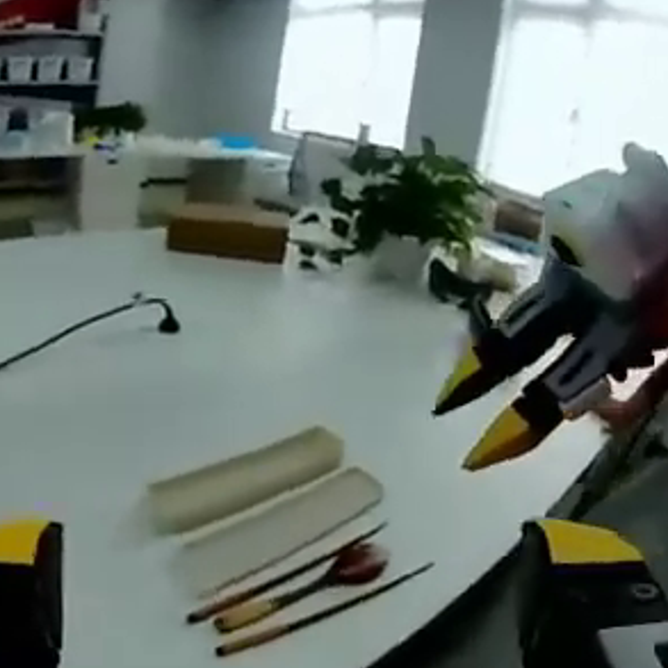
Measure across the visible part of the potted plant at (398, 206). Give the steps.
Physical span ≈ 40.8 cm
Endpoints: (321, 189), (477, 225)
Apparent span = √((477 - 321)² + (225 - 189)²) = 160 px
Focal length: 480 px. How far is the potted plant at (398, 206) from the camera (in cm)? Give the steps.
Distance = focal length × physical span / apparent span = 480 × 40.8 / 160 = 122.4 cm
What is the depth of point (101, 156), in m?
2.836
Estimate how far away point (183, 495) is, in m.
0.441
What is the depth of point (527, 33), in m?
2.408
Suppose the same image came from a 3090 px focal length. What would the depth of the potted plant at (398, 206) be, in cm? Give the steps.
Distance = focal length × physical span / apparent span = 3090 × 40.8 / 160 = 787.9 cm
